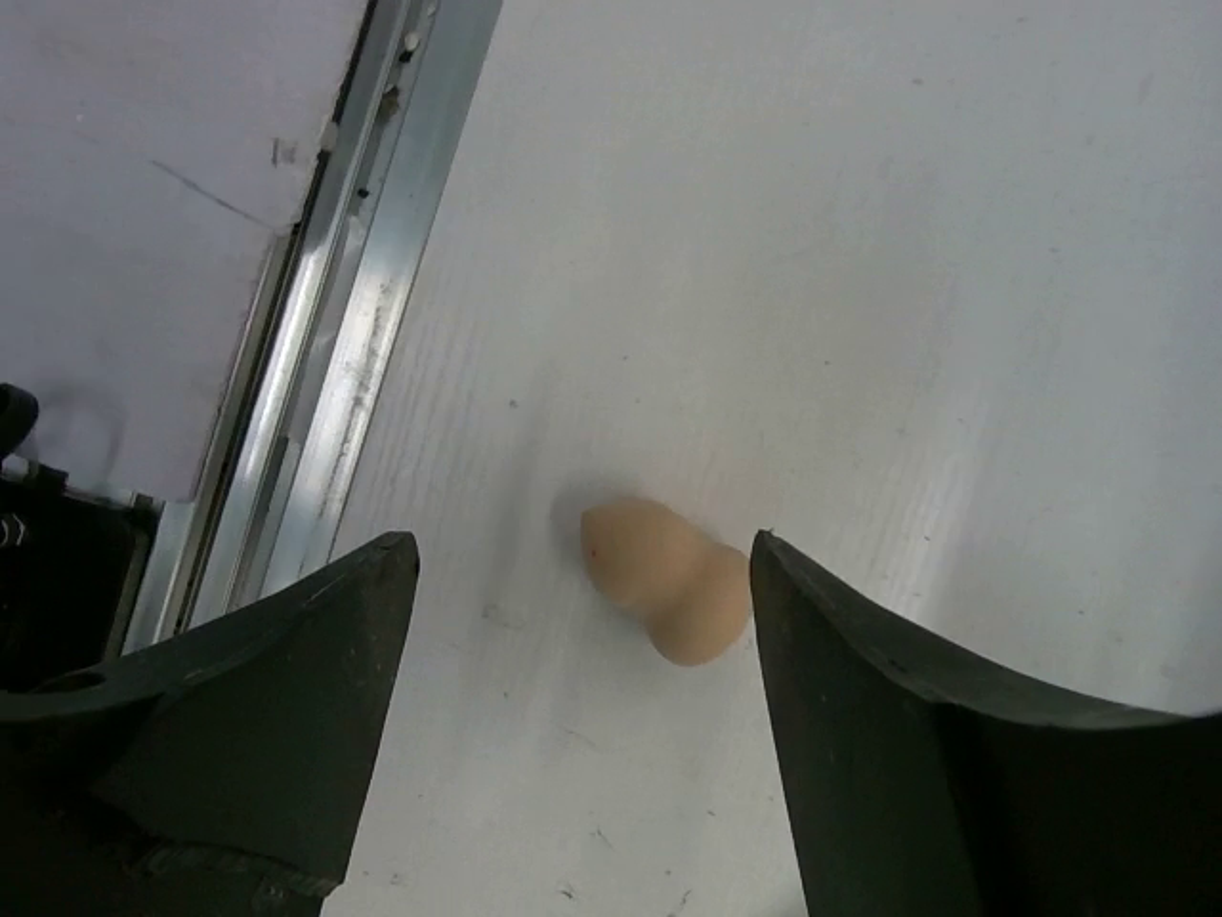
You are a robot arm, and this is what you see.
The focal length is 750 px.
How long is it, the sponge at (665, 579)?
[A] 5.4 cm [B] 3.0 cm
[A] 5.4 cm
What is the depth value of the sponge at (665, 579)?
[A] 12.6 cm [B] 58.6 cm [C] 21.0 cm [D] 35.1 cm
[C] 21.0 cm
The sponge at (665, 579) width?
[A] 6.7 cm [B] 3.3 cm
[B] 3.3 cm
